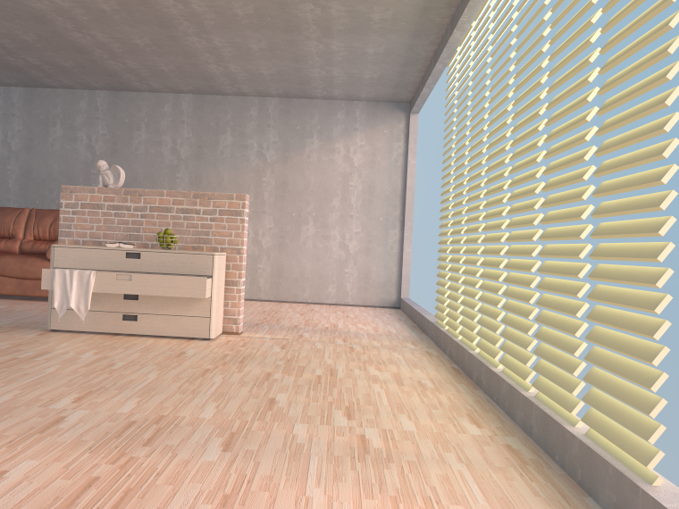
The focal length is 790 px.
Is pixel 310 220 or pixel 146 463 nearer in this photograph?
pixel 146 463

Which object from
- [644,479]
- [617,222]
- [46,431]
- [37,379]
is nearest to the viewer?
[644,479]

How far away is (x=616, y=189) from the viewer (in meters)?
2.31

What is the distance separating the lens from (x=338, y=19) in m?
6.16

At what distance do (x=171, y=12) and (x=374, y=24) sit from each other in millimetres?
1602

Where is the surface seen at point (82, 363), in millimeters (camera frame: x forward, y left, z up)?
(4164, 1369, -584)

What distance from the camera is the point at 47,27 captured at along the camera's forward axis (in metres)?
6.70

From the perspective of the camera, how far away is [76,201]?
588cm

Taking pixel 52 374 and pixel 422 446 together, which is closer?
pixel 422 446

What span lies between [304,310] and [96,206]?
3.18 metres

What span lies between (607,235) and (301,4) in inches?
159

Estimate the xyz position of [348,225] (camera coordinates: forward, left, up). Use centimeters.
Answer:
(954, -11, 35)

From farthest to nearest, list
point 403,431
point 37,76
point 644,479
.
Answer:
point 37,76
point 403,431
point 644,479

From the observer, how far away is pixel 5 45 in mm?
7437

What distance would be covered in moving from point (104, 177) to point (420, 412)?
139 inches

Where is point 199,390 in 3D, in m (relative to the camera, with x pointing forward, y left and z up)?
(3.61, 0.64, -0.63)

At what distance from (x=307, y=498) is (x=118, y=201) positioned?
4184 mm

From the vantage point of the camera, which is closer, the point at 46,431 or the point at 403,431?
the point at 46,431

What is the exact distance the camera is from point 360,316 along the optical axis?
814 cm

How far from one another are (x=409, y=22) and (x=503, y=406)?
3.61 meters

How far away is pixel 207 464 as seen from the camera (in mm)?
2422

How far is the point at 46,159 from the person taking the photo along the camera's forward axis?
9.53 metres

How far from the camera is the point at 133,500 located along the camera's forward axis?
205cm
